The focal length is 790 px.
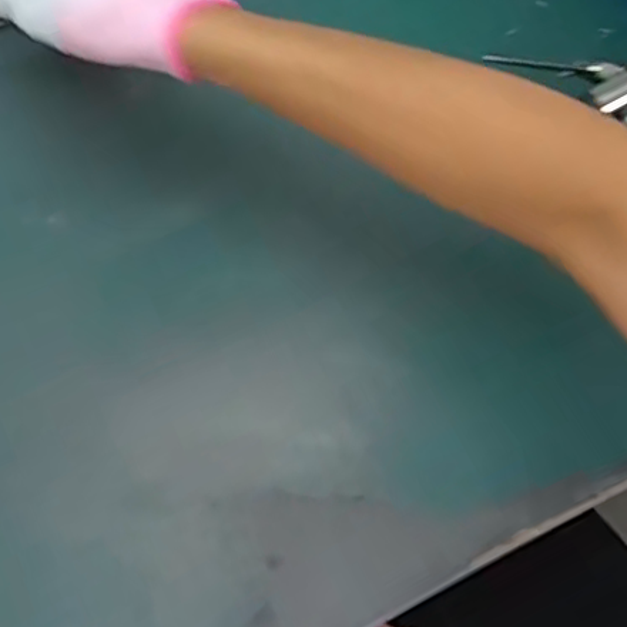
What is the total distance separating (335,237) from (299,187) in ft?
0.136

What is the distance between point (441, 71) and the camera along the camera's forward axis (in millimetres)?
332

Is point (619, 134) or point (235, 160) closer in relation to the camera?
point (619, 134)

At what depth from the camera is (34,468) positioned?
500 mm

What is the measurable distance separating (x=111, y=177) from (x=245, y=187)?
0.091 m

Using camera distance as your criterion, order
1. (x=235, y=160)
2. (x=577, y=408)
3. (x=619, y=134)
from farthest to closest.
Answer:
1. (x=235, y=160)
2. (x=577, y=408)
3. (x=619, y=134)

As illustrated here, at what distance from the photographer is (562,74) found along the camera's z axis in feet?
1.767

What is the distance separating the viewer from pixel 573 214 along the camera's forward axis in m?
0.321

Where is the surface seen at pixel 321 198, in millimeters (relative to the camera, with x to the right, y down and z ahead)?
(5, -79, 529)

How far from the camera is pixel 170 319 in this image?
0.537m

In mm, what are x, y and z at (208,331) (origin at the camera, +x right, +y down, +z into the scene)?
(-70, 10, 541)

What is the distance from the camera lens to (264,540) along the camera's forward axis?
1.436ft

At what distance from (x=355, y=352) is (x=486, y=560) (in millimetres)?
153

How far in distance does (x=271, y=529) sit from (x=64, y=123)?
28.8 cm

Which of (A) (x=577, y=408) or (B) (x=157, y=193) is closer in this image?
(A) (x=577, y=408)

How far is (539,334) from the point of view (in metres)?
0.492

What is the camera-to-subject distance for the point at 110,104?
51.9 cm

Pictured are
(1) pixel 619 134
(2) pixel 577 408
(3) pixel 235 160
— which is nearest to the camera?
(1) pixel 619 134

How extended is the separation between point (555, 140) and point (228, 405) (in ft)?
0.980

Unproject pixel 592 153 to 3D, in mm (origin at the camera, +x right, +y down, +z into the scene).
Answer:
(111, -65, 312)

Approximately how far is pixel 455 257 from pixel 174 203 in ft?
0.628

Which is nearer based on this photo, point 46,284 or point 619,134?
point 619,134

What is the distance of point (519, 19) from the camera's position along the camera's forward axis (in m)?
0.553
